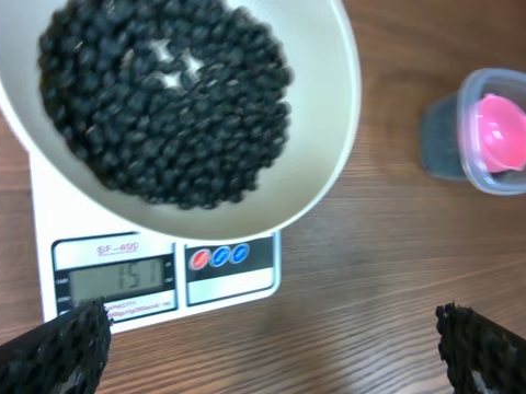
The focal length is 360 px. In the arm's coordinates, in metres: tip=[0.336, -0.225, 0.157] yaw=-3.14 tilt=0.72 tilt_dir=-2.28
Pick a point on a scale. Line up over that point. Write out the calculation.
Scale: pixel (166, 279)
Where the gripper would land: (161, 263)
Gap right in the picture ≈ 0.004 m
Gap up in the picture ≈ -0.010 m
Picture right, in the arm's axes = (cos(yaw), sin(yaw)) = (cos(-3.14), sin(-3.14)) = (-1.000, -0.002)
Picture up, in the arm's axes = (-sin(yaw), cos(yaw)) = (0.002, -1.000)
Move = gap right · picture right + gap up · picture up = 0.004 · (-1.000, -0.002) + (-0.010) · (0.002, -1.000) = (-0.004, 0.010) m
New position = tip + move = (0.336, -0.225) + (-0.004, 0.010) = (0.332, -0.215) m
Distance to move = √((-0.004)² + 0.010²) = 0.011 m
Lined up before the move (within 0.02 m)? 0.011 < 0.02, so yes
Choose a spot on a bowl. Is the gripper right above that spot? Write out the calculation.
Bowl: pixel (311, 29)
Where the gripper would land: (161, 263)
Gap right in the picture ≈ 0.066 m
Gap up in the picture ≈ 0.141 m
Picture right, in the arm's axes = (cos(yaw), sin(yaw)) = (cos(-3.14), sin(-3.14)) = (-1.000, -0.002)
Picture up, in the arm's axes = (-sin(yaw), cos(yaw)) = (0.002, -1.000)
Move = gap right · picture right + gap up · picture up = 0.066 · (-1.000, -0.002) + 0.141 · (0.002, -1.000) = (-0.066, -0.141) m
New position = tip + move = (0.336, -0.225) + (-0.066, -0.141) = (0.270, -0.366) m
Distance to move = √((-0.066)² + (-0.141)²) = 0.156 m
Lined up (within 0.02 m)? 0.156 ≥ 0.02, so no
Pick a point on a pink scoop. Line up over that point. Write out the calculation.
Pink scoop: pixel (504, 124)
Where the gripper would land: (161, 263)
Gap right in the picture ≈ 0.305 m
Gap up in the picture ≈ 0.125 m
Picture right, in the arm's axes = (cos(yaw), sin(yaw)) = (cos(-3.14), sin(-3.14)) = (-1.000, -0.002)
Picture up, in the arm's axes = (-sin(yaw), cos(yaw)) = (0.002, -1.000)
Move = gap right · picture right + gap up · picture up = 0.305 · (-1.000, -0.002) + 0.125 · (0.002, -1.000) = (-0.305, -0.126) m
New position = tip + move = (0.336, -0.225) + (-0.305, -0.126) = (0.031, -0.351) m
Distance to move = √((-0.305)² + (-0.126)²) = 0.330 m
Lined up before the move (within 0.02 m)? 0.330 ≥ 0.02, so no
